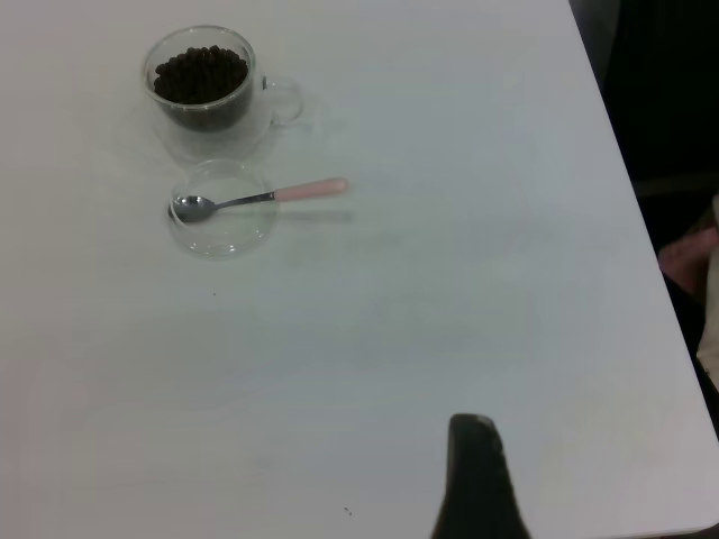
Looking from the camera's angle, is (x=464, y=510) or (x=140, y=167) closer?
(x=464, y=510)

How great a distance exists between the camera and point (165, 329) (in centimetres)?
50.7

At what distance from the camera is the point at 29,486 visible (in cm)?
45.4

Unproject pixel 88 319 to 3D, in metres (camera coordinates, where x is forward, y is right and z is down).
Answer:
(0.511, -0.197, 0.033)

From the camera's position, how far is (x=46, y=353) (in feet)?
1.637

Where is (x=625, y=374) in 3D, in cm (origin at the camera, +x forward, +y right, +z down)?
(48.4, 19.1, 7.0)

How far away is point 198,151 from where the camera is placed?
0.572 meters

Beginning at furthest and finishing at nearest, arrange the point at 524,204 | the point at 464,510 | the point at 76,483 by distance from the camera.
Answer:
the point at 524,204, the point at 76,483, the point at 464,510

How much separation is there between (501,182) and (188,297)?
0.880ft

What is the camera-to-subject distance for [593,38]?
34.46 inches

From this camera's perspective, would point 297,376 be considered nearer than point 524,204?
Yes

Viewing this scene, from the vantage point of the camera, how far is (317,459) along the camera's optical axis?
0.459m

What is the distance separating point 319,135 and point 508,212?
174 millimetres

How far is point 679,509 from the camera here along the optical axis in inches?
17.34

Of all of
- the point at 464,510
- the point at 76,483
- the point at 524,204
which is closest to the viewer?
the point at 464,510

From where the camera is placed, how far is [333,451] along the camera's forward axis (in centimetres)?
46.2

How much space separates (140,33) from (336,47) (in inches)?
7.33

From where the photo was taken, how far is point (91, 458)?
46.3 cm

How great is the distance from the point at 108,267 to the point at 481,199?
0.984 ft

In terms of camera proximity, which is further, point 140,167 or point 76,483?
point 140,167

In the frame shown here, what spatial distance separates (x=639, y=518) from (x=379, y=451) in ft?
0.557

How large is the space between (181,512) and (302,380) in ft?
0.382

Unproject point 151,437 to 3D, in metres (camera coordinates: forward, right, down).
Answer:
(0.469, -0.138, 0.111)
